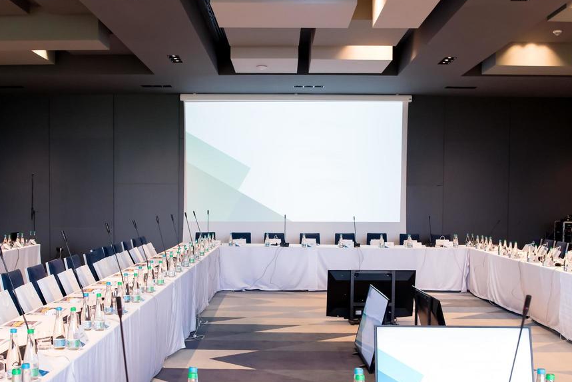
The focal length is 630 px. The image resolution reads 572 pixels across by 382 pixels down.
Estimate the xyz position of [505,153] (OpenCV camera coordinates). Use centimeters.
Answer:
(421, -70, 1245)

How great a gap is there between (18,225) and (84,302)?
9.25 meters

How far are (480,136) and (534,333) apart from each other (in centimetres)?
638

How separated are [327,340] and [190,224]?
21.3ft

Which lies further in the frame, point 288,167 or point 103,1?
point 288,167

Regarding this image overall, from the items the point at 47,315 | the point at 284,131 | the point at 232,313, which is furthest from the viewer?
the point at 284,131

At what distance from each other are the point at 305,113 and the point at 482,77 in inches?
130

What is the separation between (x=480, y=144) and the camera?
490 inches

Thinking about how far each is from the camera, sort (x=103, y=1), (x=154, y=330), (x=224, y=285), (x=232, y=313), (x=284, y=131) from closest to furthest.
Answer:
(x=154, y=330), (x=103, y=1), (x=232, y=313), (x=224, y=285), (x=284, y=131)

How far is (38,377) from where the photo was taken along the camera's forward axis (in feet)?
8.50

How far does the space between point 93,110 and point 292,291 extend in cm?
549

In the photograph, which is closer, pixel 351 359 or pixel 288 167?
pixel 351 359

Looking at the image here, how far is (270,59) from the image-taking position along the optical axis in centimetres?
917

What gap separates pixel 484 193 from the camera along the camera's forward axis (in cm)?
1247

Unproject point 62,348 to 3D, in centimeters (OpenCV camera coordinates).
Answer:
(-115, 80, 314)

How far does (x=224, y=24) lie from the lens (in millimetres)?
7513

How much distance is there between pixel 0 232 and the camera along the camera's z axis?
12.1m

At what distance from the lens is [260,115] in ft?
40.1

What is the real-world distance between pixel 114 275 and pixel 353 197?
692 centimetres

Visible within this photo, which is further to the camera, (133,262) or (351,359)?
(133,262)

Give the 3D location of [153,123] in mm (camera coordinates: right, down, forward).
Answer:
(-2549, -1292, 12186)

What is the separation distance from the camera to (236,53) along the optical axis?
30.1 feet

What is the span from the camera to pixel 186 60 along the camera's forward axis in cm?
927
